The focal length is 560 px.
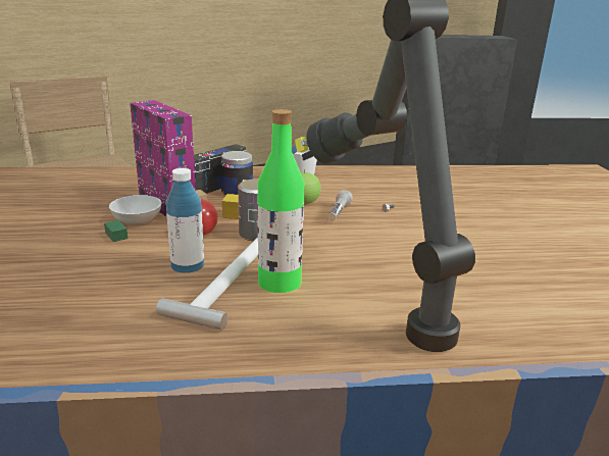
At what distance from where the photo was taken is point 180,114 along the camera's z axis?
1.142m

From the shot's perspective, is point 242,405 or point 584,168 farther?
point 584,168

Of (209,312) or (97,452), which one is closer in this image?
(97,452)

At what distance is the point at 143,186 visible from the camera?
1.286 metres

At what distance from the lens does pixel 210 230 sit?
1126mm

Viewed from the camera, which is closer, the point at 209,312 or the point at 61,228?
the point at 209,312

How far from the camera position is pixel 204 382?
0.501m

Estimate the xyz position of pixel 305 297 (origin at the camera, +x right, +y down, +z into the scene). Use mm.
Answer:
(2, 117, 937)

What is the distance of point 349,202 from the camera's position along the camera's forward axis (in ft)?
4.252

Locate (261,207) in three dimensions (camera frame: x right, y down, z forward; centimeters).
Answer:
(-6.9, -3.3, 89.8)

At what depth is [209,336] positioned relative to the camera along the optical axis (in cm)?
82.9

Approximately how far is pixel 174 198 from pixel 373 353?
16.63 inches

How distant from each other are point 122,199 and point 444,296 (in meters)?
0.755

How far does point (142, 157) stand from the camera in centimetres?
125.0

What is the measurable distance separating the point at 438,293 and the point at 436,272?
0.141 feet

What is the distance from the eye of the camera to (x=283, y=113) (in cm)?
84.4

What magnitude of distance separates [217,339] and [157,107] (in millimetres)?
593
